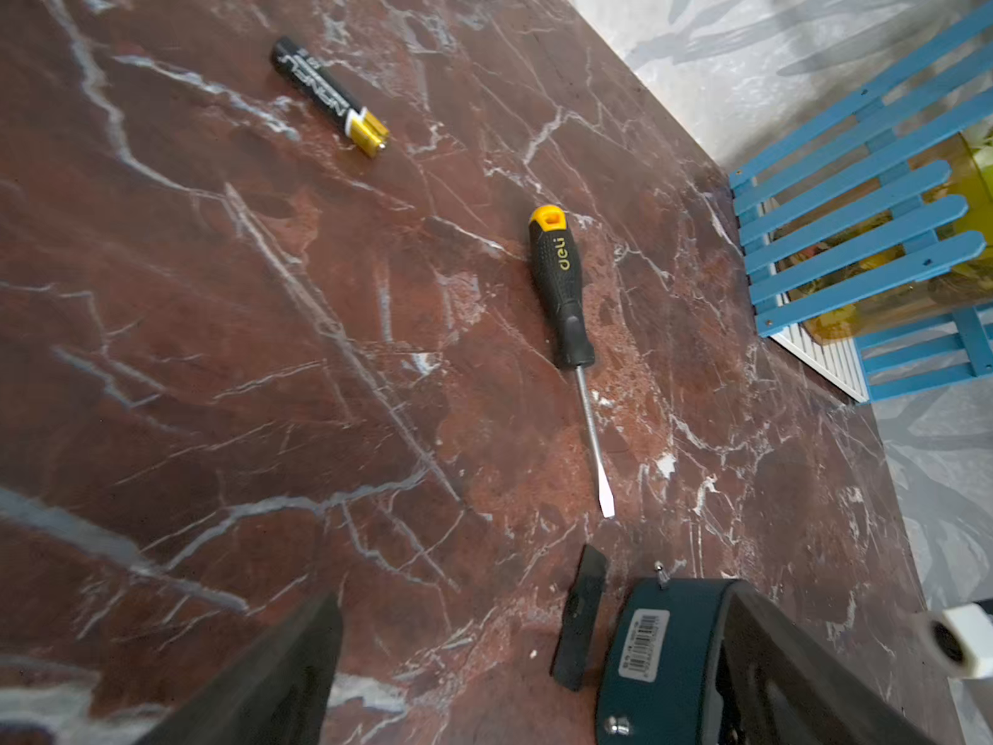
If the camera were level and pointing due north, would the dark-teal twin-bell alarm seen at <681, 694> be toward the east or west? East
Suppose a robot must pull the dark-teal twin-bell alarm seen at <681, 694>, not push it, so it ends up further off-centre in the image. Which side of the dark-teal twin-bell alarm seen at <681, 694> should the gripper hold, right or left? Right
